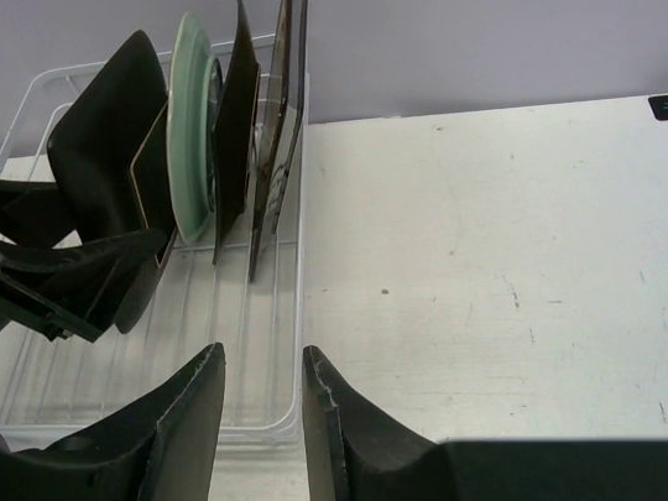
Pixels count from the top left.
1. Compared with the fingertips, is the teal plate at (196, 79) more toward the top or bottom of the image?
top
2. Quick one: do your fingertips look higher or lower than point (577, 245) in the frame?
lower
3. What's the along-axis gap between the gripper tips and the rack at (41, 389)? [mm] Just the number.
147
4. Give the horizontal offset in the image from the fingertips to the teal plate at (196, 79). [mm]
left 62
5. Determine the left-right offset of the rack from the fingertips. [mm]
left 228
